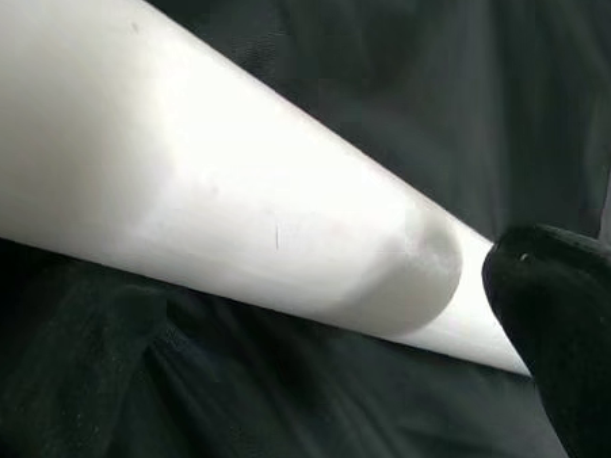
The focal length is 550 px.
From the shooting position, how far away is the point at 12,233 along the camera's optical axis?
6.7 centimetres

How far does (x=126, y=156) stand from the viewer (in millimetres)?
64

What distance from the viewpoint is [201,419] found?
103 millimetres

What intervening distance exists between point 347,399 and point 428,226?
4.8 cm

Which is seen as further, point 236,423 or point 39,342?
point 236,423

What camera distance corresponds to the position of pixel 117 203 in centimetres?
6.6

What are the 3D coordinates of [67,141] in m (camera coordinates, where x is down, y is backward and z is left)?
(-0.010, -0.059, 0.026)

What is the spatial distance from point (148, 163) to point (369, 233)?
0.140ft

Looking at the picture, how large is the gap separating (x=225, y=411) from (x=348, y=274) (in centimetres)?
3.7

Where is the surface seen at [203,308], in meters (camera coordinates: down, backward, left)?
(0.016, -0.108, 0.020)

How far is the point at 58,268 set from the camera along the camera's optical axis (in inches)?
2.82

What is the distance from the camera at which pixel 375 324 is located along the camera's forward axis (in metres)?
0.112

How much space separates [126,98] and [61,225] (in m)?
0.018

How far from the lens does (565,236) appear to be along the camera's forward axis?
8.8 cm

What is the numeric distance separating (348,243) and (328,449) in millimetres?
55

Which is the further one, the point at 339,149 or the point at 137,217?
the point at 339,149

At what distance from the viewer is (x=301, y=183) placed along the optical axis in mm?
82

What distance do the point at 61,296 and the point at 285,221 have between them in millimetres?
33

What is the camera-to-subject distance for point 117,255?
73mm

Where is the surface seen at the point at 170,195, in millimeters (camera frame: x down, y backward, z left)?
(-4, -69, 17)
